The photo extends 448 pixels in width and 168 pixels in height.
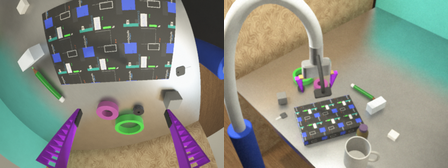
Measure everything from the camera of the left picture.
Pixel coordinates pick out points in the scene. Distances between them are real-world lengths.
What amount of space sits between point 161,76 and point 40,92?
0.375 metres

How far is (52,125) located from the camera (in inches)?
16.93

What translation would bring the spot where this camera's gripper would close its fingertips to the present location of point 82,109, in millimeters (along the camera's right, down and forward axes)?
(-110, 50, 200)

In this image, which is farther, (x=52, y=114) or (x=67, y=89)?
(x=52, y=114)

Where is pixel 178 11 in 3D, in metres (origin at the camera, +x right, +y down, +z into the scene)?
(0.126, -0.144, 0.127)

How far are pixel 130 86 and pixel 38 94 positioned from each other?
13.05 inches

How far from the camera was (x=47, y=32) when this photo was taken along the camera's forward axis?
0.151m

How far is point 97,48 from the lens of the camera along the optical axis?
0.163m

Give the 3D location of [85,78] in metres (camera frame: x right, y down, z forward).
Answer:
(-0.056, -0.011, 0.201)

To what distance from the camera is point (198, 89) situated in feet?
0.726

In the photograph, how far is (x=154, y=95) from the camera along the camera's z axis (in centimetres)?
25.0

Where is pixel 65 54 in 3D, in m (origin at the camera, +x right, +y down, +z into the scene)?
(-0.091, -0.056, 0.175)

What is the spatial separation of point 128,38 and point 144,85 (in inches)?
4.98

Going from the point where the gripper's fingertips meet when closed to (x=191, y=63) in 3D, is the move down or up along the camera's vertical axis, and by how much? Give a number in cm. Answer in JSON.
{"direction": "up", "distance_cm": 8.5}

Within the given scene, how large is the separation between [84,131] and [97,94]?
0.783 feet

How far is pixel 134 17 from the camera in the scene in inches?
4.99

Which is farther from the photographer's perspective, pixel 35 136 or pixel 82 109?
pixel 35 136

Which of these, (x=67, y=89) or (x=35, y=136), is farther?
(x=35, y=136)

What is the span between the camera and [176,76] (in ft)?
0.690

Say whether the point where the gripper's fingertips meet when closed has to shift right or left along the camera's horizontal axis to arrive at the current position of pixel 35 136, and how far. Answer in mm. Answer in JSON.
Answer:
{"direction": "left", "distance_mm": 681}

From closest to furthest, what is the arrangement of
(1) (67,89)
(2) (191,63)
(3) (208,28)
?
1. (2) (191,63)
2. (1) (67,89)
3. (3) (208,28)

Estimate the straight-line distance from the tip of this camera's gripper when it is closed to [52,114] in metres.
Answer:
0.377

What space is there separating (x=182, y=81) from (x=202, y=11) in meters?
0.522

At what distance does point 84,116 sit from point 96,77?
0.651 ft

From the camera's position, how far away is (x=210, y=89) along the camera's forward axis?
1039 millimetres

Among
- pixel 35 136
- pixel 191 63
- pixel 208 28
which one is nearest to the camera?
pixel 191 63

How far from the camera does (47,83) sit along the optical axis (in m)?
0.255
